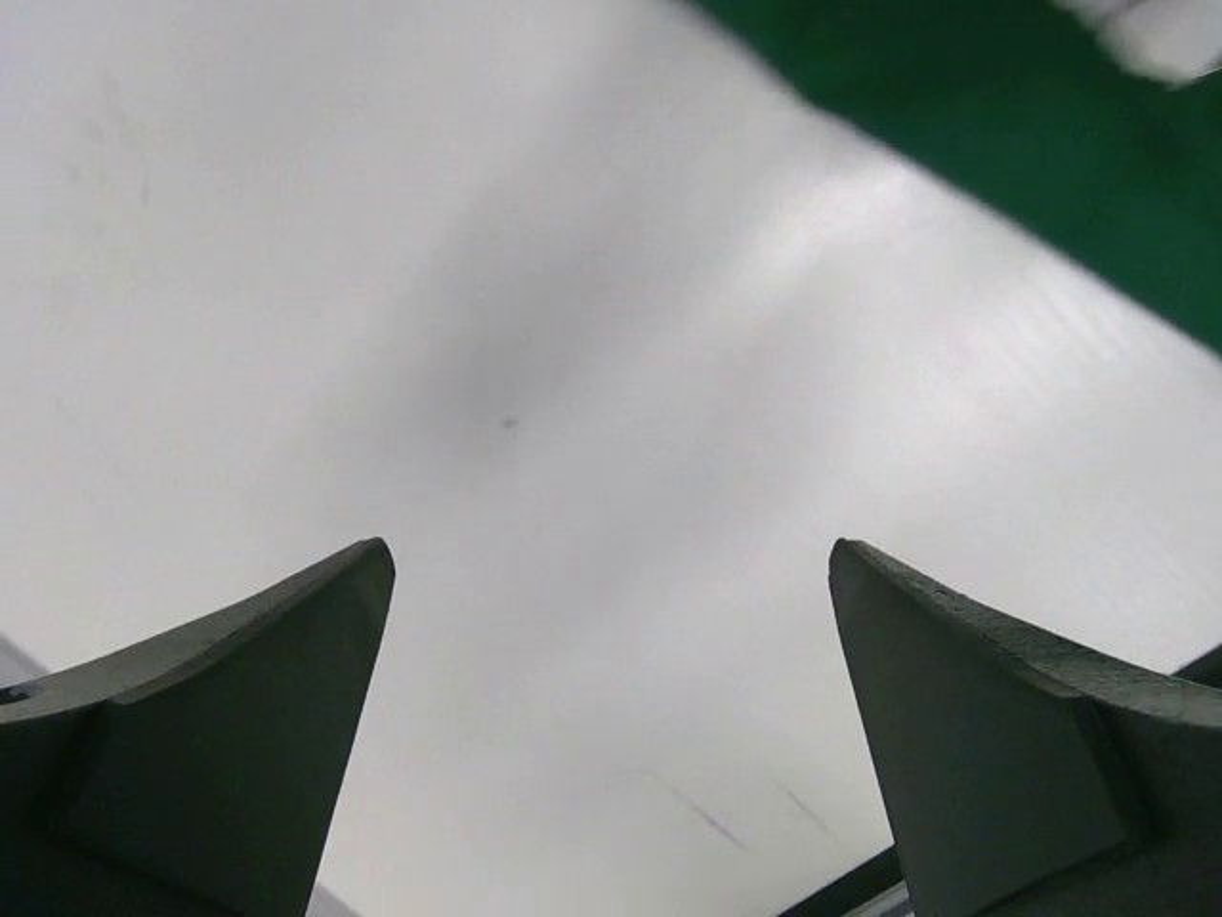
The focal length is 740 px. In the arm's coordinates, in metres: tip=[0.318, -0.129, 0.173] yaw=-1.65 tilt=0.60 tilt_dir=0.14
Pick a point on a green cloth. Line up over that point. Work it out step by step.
Green cloth: pixel (999, 94)
Spot straight below the gripper: (659, 397)
Gap right in the picture: about 0.112 m
Gap up in the picture: about 0.107 m
Picture right, in the arm's axes = (cos(yaw), sin(yaw)) = (cos(-1.65), sin(-1.65)) = (-0.079, -0.997)
Picture up, in the arm's axes = (-sin(yaw), cos(yaw)) = (0.997, -0.079)
Move = gap right * picture right + gap up * picture up = 0.112 * (-0.079, -0.997) + 0.107 * (0.997, -0.079) = (0.098, -0.120) m
Goal = tip + move = (0.318, -0.129) + (0.098, -0.120) = (0.416, -0.249) m
Distance to move = sqrt(0.098^2 + (-0.120)^2) = 0.155 m
Lined up already (within 0.02 m)? 0.155 >= 0.02, so no
